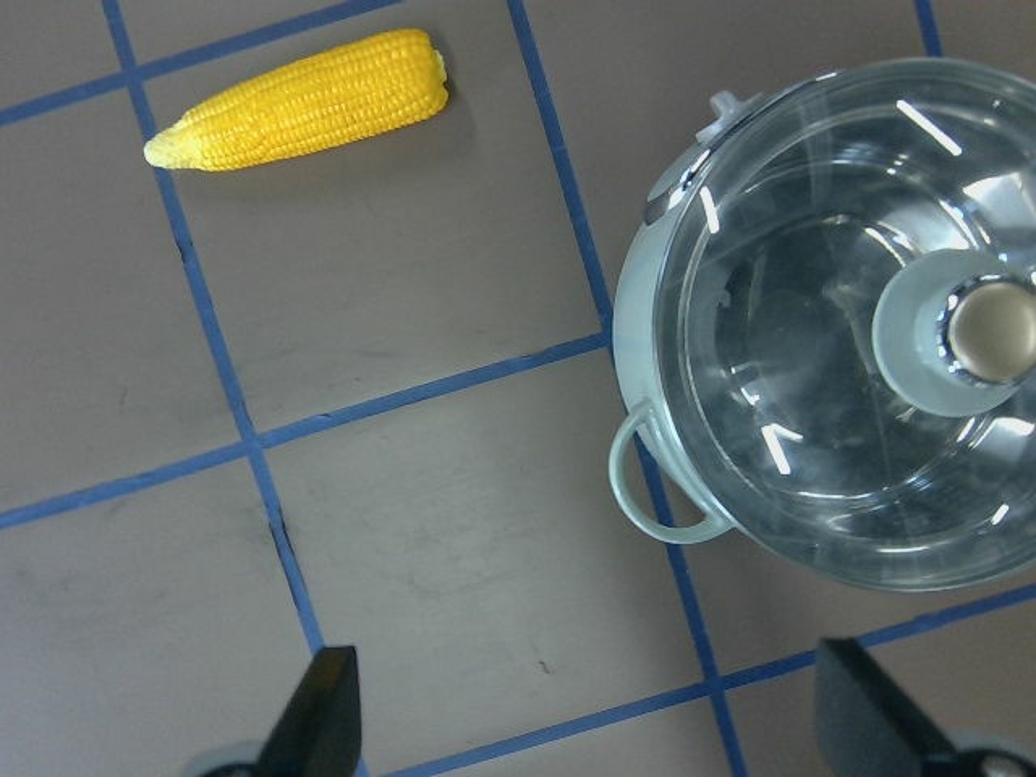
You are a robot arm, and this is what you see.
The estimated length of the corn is 18.2 cm.
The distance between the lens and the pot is 42.6 cm.
